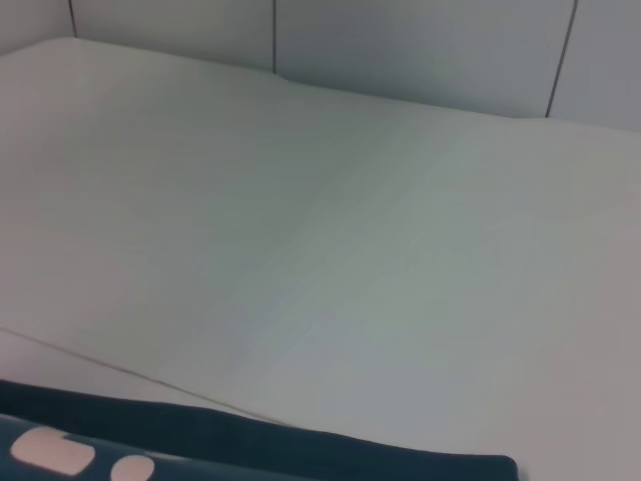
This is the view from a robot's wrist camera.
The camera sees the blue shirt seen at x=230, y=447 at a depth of 14in.
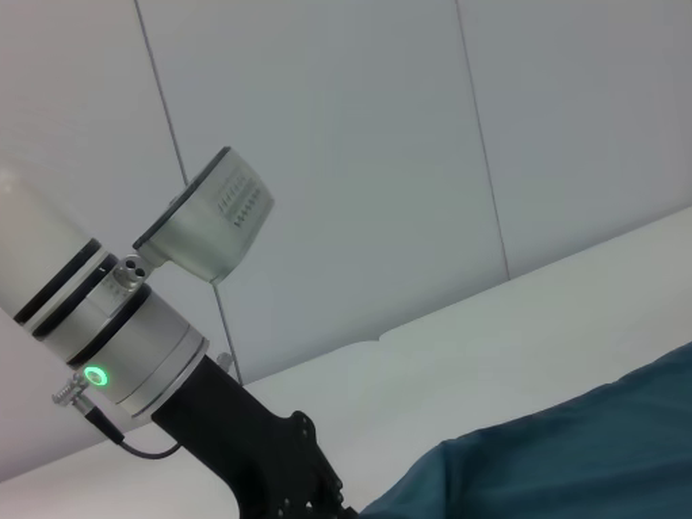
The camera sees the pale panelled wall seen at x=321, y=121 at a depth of 37in.
